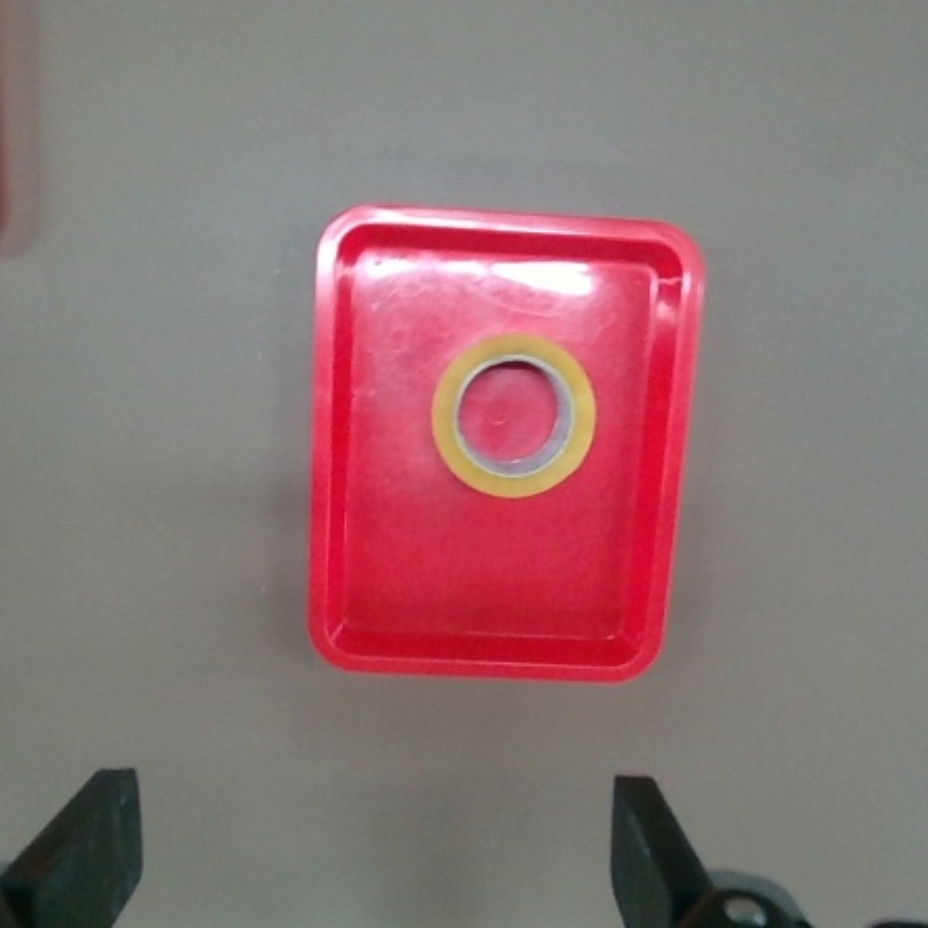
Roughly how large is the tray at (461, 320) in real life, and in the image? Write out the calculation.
Physical span ≈ 33.1 cm
Opposite edges: (488, 676), (513, 214)
Span in pixels = √((513 - 488)² + (676 - 214)²) = 463 px
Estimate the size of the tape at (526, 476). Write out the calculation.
Physical span ≈ 11.2 cm
Opposite edges: (513, 335), (513, 497)
Span in pixels = 497 - 335 = 162 px
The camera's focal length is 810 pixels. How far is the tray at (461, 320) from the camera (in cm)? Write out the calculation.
Depth = focal length × physical span / span in pixels = 810 × 33.1 / 463 = 57.9 cm
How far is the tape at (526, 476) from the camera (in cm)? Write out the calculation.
Depth = focal length × physical span / span in pixels = 810 × 11.2 / 162 = 56.0 cm
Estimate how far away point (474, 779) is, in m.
0.651
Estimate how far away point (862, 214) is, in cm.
57.0
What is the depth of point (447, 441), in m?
0.565
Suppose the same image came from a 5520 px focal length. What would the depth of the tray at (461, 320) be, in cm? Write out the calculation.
Depth = focal length × physical span / span in pixels = 5520 × 33.1 / 463 = 394.6 cm
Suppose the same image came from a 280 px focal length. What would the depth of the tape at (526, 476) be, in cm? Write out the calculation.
Depth = focal length × physical span / span in pixels = 280 × 11.2 / 162 = 19.4 cm
